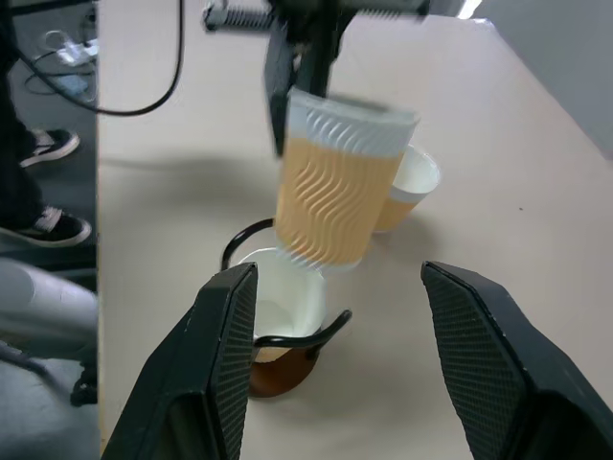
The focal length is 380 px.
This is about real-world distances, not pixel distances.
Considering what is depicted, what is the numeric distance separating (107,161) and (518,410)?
436 millimetres

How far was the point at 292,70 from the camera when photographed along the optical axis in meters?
0.21

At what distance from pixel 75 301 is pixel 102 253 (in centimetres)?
19.2

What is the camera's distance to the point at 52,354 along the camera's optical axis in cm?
48.7

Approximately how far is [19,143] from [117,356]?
1217mm

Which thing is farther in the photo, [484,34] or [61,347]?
[484,34]

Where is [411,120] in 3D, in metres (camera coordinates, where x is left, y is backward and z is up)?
(-0.051, -0.177, 0.052)

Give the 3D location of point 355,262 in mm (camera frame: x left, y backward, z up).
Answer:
(-31, -220, -18)

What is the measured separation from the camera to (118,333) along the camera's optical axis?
31.5 cm

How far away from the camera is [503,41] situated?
0.81m

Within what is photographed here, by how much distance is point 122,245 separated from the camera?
0.36 meters

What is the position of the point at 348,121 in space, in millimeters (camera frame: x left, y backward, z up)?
(-20, -165, 48)

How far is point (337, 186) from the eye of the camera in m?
0.18

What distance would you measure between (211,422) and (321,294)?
0.22m

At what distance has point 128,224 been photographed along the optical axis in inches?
14.61

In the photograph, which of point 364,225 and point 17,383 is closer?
point 364,225

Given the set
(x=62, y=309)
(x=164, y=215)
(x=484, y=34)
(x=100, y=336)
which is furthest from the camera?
(x=484, y=34)

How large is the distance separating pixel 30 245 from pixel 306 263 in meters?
1.21

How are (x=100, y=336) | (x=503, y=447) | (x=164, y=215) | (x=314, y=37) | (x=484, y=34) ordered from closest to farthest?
(x=503, y=447) → (x=314, y=37) → (x=100, y=336) → (x=164, y=215) → (x=484, y=34)

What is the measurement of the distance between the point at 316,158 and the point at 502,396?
5.25 inches

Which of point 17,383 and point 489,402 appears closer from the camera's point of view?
point 489,402

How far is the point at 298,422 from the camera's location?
306mm

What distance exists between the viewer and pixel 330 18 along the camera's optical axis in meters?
0.19
